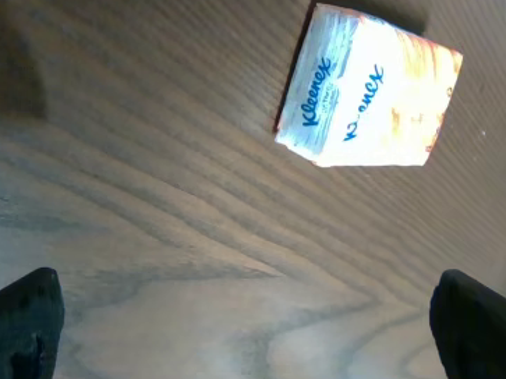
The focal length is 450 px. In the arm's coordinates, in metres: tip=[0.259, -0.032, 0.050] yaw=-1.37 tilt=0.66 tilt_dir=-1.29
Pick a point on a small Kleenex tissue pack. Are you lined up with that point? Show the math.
Small Kleenex tissue pack: pixel (370, 105)
Spot straight below the gripper: (116, 177)
Gap right in the picture ≈ 0.081 m
Gap up in the picture ≈ 0.016 m
Picture right, in the arm's axes = (cos(yaw), sin(yaw)) = (cos(-1.37), sin(-1.37)) = (0.199, -0.980)
Picture up, in the arm's axes = (-sin(yaw), cos(yaw)) = (0.980, 0.199)
Move = gap right * picture right + gap up * picture up = 0.081 * (0.199, -0.980) + 0.016 * (0.980, 0.199) = (0.032, -0.076) m
New position = tip + move = (0.259, -0.032) + (0.032, -0.076) = (0.291, -0.108) m
Distance to move = sqrt(0.032^2 + (-0.076)^2) = 0.082 m
Lined up (within 0.02 m)? 0.082 >= 0.02, so no
